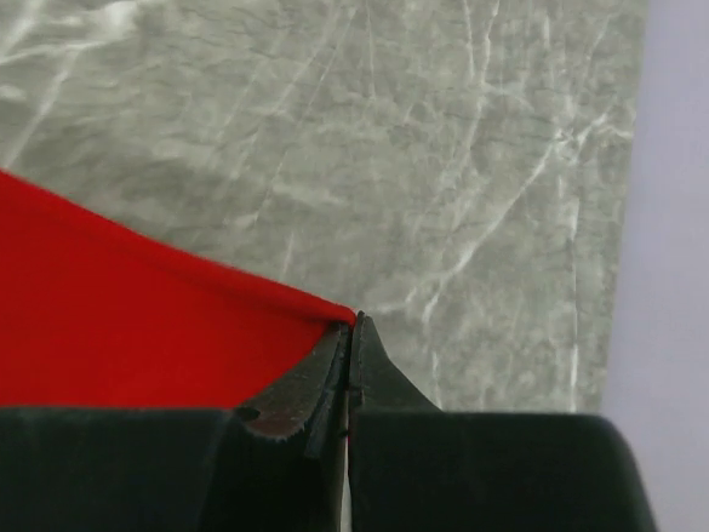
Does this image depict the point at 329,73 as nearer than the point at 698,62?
Yes

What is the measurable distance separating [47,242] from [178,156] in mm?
69

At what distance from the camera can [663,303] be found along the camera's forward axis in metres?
0.364

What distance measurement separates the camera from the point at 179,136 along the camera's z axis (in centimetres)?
22.3

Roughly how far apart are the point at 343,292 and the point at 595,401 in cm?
23.8

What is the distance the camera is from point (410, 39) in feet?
0.916

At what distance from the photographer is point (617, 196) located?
371 mm

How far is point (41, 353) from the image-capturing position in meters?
0.180

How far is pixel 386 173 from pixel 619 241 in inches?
8.75

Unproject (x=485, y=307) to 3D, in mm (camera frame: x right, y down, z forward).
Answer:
(86, 27, 309)

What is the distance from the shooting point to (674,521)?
334 mm

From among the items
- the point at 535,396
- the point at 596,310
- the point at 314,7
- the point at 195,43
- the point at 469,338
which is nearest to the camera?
the point at 195,43

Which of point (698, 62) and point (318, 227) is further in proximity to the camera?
point (698, 62)

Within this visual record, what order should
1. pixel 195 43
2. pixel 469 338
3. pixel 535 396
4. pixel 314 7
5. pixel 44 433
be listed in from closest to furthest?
pixel 44 433
pixel 195 43
pixel 314 7
pixel 469 338
pixel 535 396

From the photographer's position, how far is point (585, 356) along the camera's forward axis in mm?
357

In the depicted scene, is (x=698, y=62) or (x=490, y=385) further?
(x=698, y=62)

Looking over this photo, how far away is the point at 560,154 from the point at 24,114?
12.53 inches

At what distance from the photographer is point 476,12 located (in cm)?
30.2

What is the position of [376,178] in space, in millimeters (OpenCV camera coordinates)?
(13, -49, 270)

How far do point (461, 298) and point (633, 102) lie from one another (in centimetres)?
23.6

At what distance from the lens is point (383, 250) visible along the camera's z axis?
0.273 m

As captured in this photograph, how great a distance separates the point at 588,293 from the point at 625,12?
22.9 centimetres

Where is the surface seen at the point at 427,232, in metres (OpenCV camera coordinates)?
(0.044, -0.020, 0.287)
